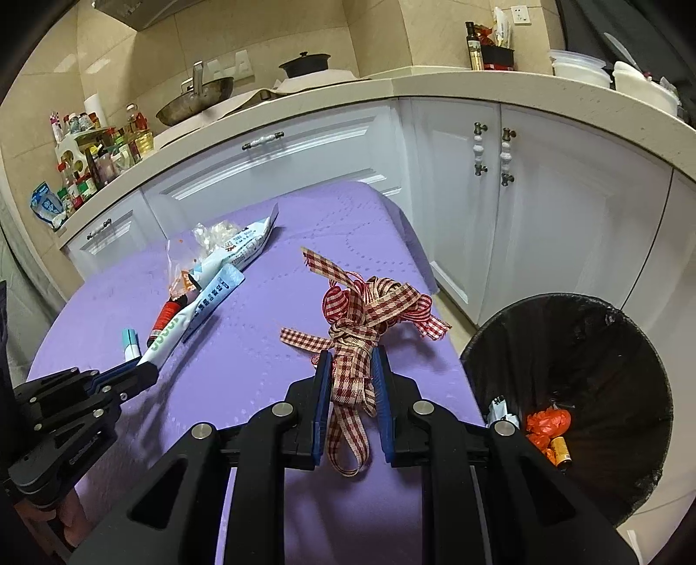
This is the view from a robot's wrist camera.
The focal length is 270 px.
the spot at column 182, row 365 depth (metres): 0.180
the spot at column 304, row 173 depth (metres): 0.714
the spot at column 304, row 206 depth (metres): 0.344
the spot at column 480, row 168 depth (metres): 0.463
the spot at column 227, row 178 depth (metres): 0.642
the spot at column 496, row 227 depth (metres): 0.529
